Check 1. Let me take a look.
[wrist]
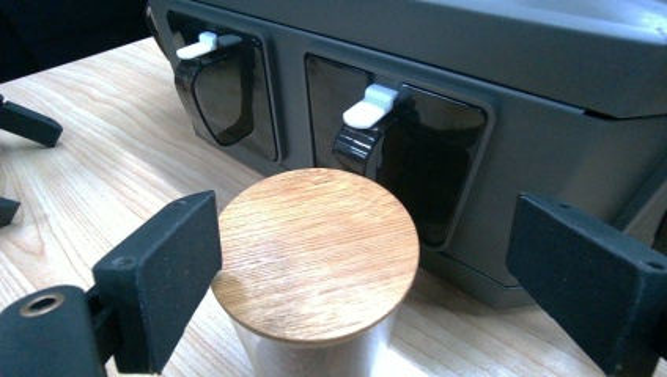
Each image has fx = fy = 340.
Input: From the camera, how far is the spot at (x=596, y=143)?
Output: 8.8 centimeters
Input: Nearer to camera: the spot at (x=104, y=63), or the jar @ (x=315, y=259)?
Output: the jar @ (x=315, y=259)
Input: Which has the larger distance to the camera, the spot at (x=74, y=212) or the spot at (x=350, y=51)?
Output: the spot at (x=74, y=212)
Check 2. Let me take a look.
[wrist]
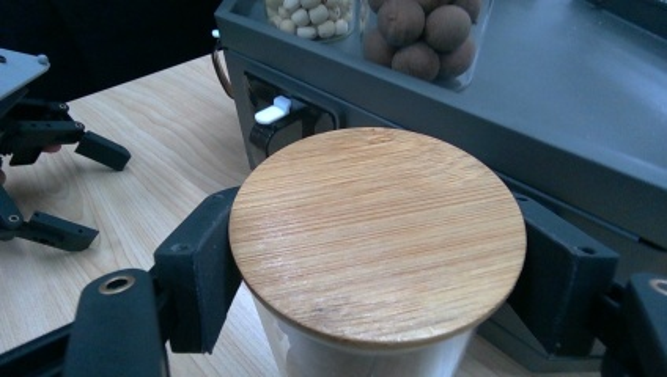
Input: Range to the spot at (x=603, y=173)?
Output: 9.6 centimeters
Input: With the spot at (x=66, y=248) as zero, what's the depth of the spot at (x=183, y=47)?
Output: 85.7 centimeters
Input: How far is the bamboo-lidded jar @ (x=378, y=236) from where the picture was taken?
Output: 5.8 centimeters
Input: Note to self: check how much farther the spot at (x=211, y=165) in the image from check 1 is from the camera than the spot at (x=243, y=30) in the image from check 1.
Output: 8.9 centimeters
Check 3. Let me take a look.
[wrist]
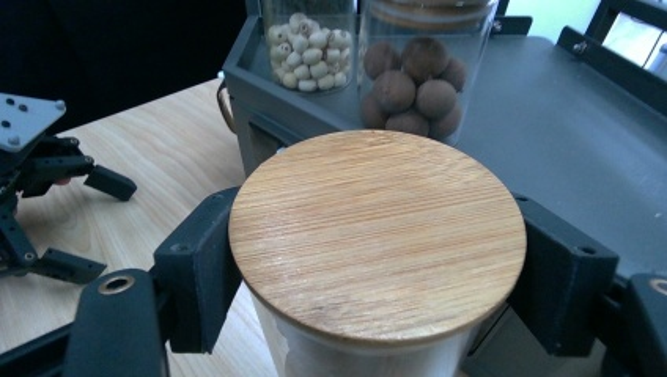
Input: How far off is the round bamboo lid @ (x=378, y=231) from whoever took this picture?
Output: 5.9 centimeters
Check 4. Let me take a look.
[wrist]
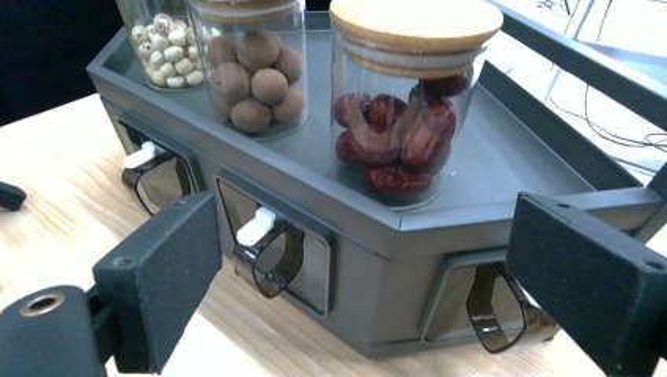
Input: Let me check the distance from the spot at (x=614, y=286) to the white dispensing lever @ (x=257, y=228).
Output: 13.3 centimeters
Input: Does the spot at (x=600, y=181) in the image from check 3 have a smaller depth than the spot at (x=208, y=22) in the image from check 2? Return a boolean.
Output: true
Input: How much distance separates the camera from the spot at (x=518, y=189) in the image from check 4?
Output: 16.5 centimeters
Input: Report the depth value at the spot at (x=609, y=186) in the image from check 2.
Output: 9.6 centimeters
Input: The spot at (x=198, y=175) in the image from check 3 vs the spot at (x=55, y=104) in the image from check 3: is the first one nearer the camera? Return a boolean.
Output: false
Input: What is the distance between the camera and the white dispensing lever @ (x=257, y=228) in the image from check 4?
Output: 16.2 centimeters
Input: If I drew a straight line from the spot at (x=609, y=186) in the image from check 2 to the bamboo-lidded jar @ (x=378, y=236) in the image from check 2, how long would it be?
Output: 8.1 centimeters
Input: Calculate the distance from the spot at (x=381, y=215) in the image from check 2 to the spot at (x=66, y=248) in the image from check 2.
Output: 22.8 centimeters
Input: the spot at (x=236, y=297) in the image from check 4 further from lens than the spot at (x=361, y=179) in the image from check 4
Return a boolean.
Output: true
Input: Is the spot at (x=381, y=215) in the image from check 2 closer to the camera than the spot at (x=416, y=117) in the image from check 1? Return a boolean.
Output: true
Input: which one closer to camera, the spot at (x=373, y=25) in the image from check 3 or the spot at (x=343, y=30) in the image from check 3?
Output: the spot at (x=373, y=25) in the image from check 3
